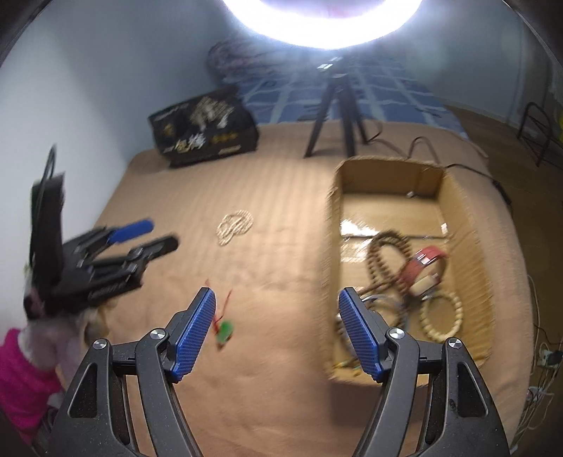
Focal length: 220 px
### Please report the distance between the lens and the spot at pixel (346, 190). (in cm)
30.7

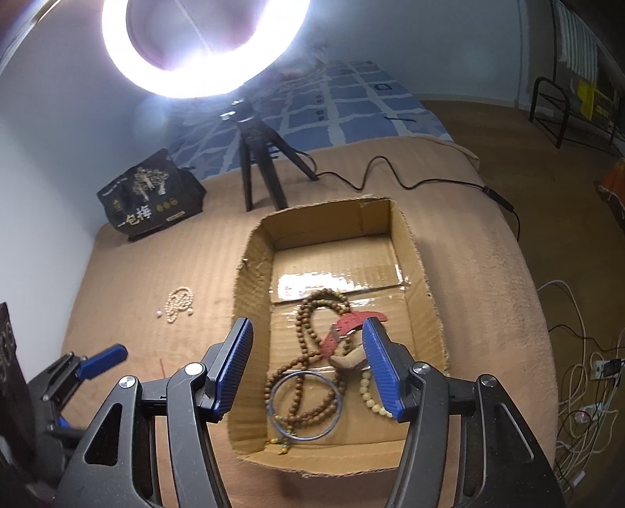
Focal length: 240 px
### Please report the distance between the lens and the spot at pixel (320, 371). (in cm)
22.3

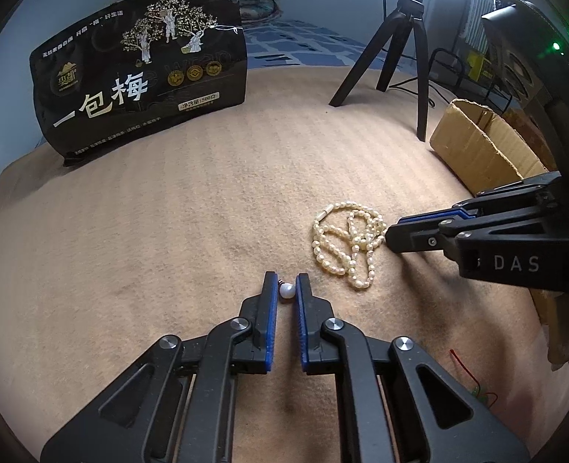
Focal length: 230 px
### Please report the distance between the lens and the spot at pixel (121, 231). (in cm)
13.5

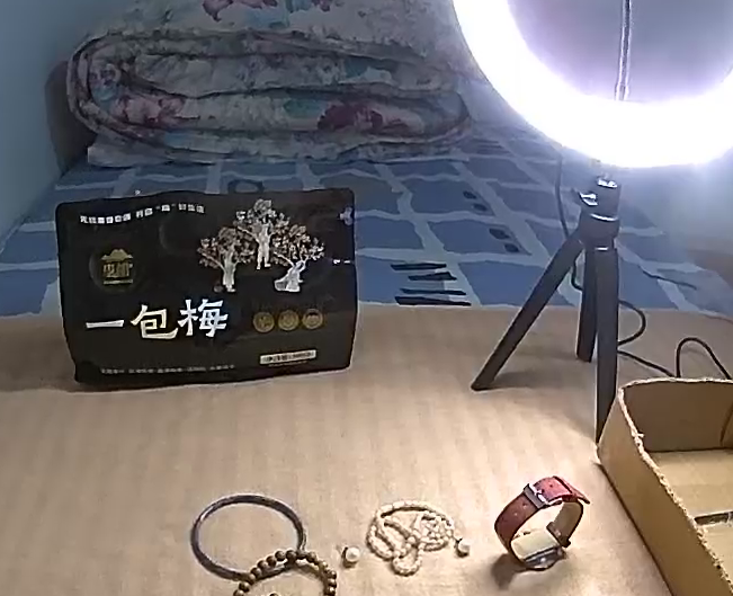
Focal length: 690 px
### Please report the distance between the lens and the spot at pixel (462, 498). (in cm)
45.2

